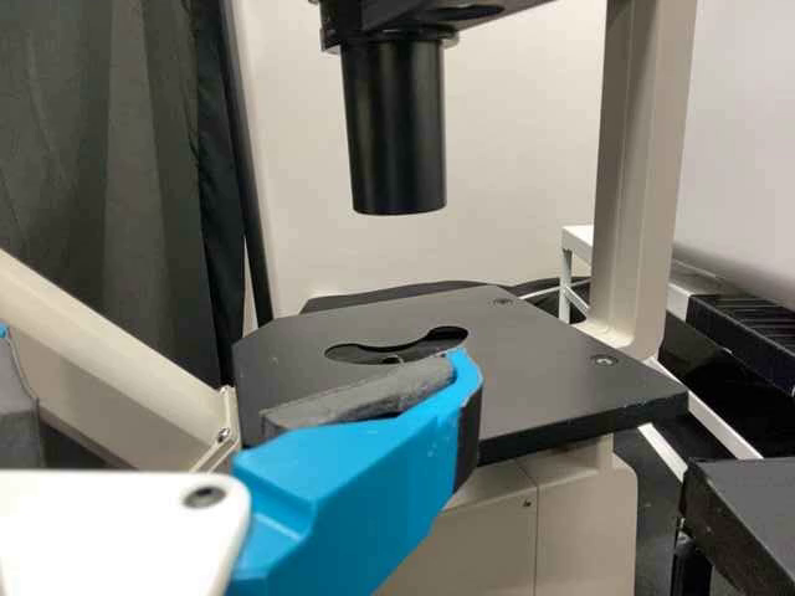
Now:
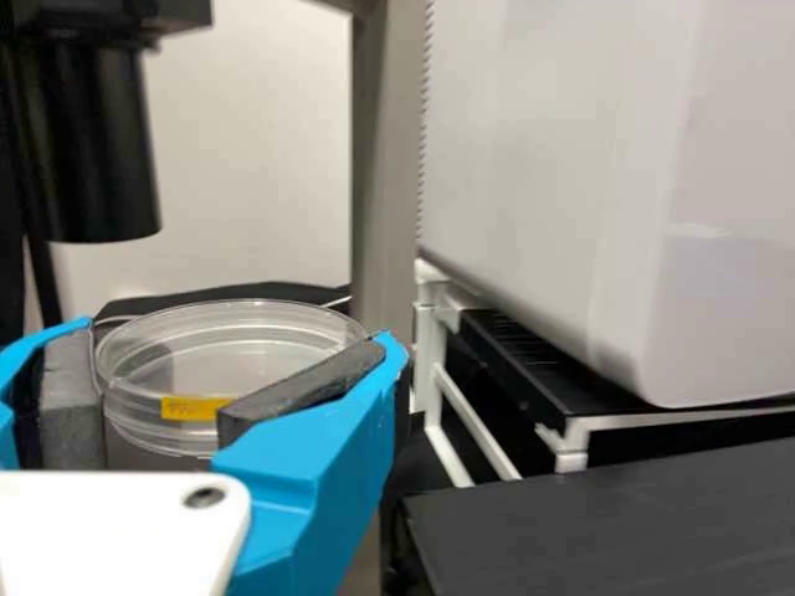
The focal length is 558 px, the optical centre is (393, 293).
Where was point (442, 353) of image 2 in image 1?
[659, 346]
